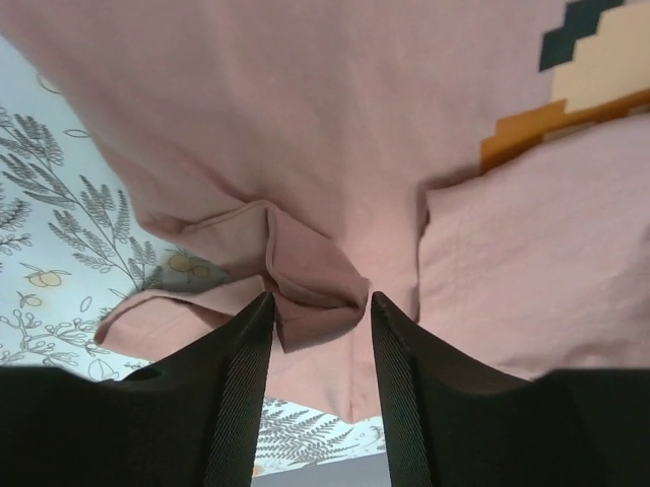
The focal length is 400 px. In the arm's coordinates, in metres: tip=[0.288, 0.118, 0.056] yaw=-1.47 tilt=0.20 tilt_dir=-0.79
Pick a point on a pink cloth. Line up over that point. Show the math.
Pink cloth: at (276, 136)
Going straight down, the gripper lands at: (316, 273)
Gap right in the picture ~ -0.010 m
Gap up in the picture ~ 0.045 m
Picture right, in the arm's axes = (cos(yaw), sin(yaw)) = (cos(-1.47), sin(-1.47)) = (0.101, -0.995)
Picture up, in the arm's axes = (-sin(yaw), cos(yaw)) = (0.995, 0.101)
Move = gap right * picture right + gap up * picture up = -0.010 * (0.101, -0.995) + 0.045 * (0.995, 0.101) = (0.044, 0.014) m
New position = tip + move = (0.288, 0.118) + (0.044, 0.014) = (0.332, 0.132) m
Distance to move = sqrt(0.044**2 + 0.014**2) = 0.046 m
Lined up before the move (within 0.02 m)? 0.046 >= 0.02, so no
